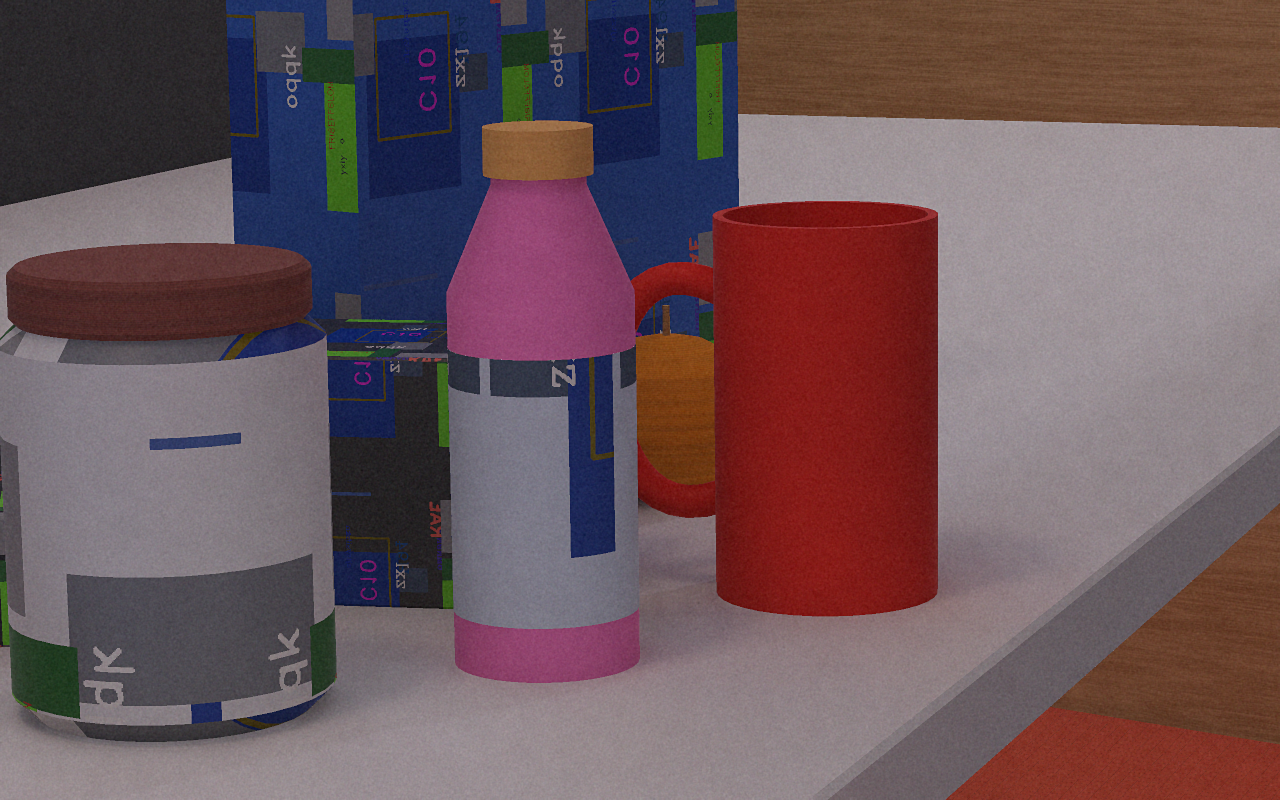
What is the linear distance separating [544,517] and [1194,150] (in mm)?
1375

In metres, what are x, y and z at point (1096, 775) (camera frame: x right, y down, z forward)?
(0.504, 0.414, 3.832)

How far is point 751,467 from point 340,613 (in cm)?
12.8

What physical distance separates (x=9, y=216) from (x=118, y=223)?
0.257 feet

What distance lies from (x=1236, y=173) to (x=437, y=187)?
1074 millimetres

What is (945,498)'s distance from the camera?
3.839 ft

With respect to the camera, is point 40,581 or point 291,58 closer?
point 40,581

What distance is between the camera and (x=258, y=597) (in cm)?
88.2

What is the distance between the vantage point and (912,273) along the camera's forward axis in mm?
1000

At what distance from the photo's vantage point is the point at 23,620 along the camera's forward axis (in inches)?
35.13

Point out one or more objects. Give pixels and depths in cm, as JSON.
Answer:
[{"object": "bottle", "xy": [542, 421], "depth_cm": 92.5}, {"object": "mug", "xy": [817, 405], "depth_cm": 99.7}]

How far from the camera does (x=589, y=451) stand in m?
0.930

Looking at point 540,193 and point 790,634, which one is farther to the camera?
point 790,634

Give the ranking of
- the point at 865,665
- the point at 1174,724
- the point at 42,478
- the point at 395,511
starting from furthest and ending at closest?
1. the point at 1174,724
2. the point at 395,511
3. the point at 865,665
4. the point at 42,478

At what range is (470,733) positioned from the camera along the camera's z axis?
889mm

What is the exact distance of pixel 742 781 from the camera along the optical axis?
843mm

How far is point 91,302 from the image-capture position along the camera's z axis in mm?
865

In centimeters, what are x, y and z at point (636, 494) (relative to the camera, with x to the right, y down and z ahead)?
(-0.1, 2.6, 95.1)
